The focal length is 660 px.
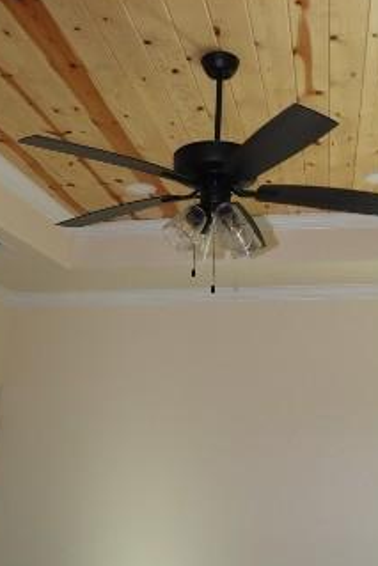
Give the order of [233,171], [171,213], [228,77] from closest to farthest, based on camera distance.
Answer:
[233,171]
[228,77]
[171,213]

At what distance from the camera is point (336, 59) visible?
2.13 meters

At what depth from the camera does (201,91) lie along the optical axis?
236 centimetres

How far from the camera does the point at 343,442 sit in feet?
13.3

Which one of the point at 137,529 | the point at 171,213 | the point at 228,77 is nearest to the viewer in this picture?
the point at 228,77

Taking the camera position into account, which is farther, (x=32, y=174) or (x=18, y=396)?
(x=18, y=396)

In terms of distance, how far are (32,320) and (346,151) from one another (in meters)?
2.62

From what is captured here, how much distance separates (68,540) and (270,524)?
3.96 ft

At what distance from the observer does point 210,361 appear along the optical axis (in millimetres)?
4314

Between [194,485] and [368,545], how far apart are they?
1.05 m

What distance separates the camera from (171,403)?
4319mm

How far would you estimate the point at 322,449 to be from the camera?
4070 millimetres

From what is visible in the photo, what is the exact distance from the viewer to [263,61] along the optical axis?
7.03ft

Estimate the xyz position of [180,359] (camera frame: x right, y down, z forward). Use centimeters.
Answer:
(-4, 46, 436)

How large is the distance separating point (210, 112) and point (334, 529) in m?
2.62

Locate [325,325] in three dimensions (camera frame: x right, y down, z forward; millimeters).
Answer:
(861, 252, 4173)

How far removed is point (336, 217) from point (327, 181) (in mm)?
529

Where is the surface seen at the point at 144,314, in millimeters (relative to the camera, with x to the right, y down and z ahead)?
(-274, 184, 4451)

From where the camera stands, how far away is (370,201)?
187 cm

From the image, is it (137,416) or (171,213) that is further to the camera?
(137,416)

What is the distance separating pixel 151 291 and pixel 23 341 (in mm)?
925

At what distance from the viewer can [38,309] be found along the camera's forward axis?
15.2ft

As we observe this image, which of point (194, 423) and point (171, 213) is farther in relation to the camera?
point (194, 423)
